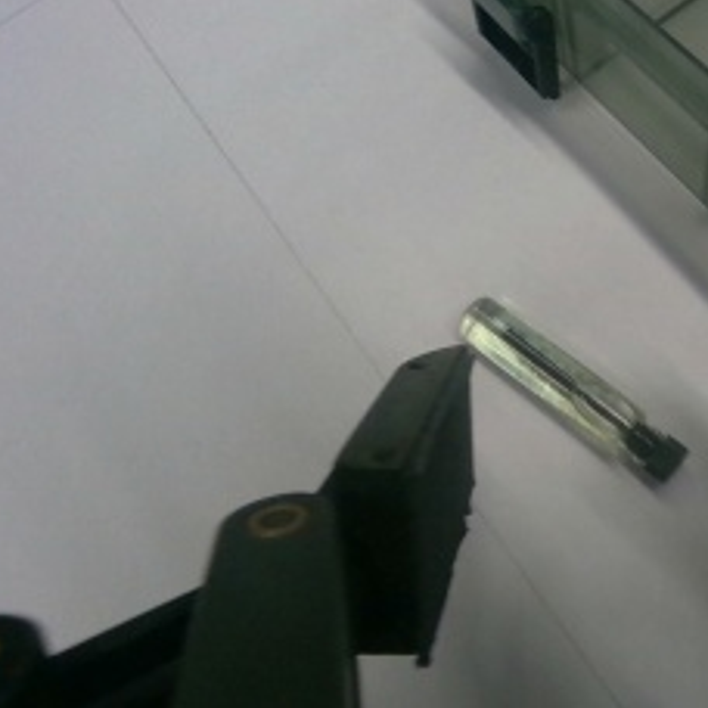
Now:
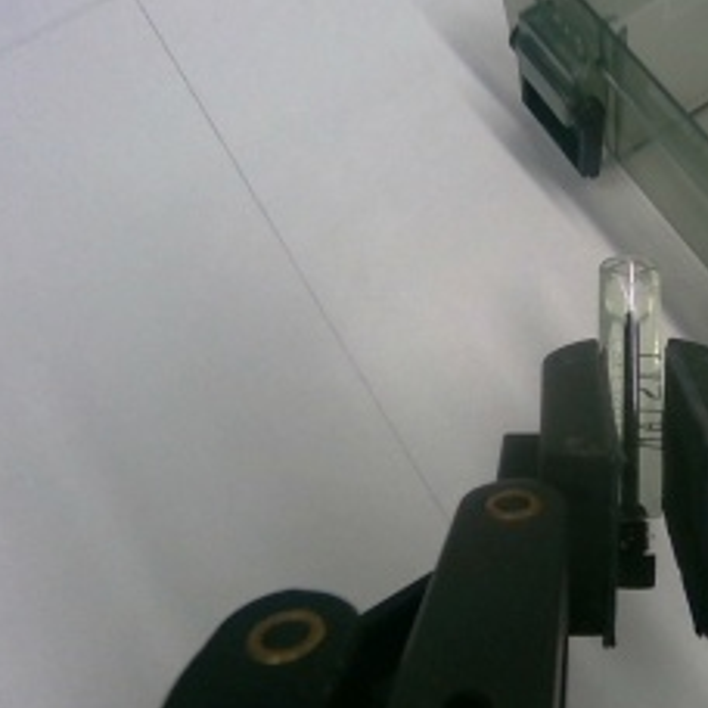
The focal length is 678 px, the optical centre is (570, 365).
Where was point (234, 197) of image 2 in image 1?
[203, 155]
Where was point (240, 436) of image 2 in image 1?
[222, 383]
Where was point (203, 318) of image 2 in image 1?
[180, 274]
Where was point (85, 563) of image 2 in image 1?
[79, 518]
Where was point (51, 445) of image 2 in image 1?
[40, 409]
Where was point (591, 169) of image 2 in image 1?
[550, 89]
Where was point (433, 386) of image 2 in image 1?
[408, 318]
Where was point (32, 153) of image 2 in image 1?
[6, 133]
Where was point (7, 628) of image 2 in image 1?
[9, 586]
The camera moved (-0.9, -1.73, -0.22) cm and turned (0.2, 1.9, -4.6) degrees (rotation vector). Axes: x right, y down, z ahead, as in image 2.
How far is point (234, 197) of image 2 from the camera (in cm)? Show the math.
In image 1: (203, 155)
Lens distortion: small
Without the rotation = (203, 155) rotated by (-0.2, -1.9, 4.6) degrees = (192, 124)
Parallax in y = 124 - 197 = -73 px
Pixels from centre = 124 - 365 = -241 px
Depth = (focal length × move down - pixels from centre × move ahead) / parallax = (678 × (-1.73) - (-241) × (-0.22)) / (-73) = (-1172.94 - 53.02) / (-73) = -1225.96 / (-73) = 16.8 cm
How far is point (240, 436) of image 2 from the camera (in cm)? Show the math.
In image 1: (222, 383)
Lens distortion: small
Without the rotation = (222, 383) rotated by (-0.2, -1.9, 4.6) degrees = (193, 356)
Parallax in y = 356 - 436 = -80 px
Pixels from centre = 356 - 365 = -9 px
Depth = (focal length × move down - pixels from centre × move ahead) / parallax = (678 × (-1.73) - (-9) × (-0.22)) / (-80) = (-1172.94 - 1.98) / (-80) = -1174.92 / (-80) = 14.7 cm
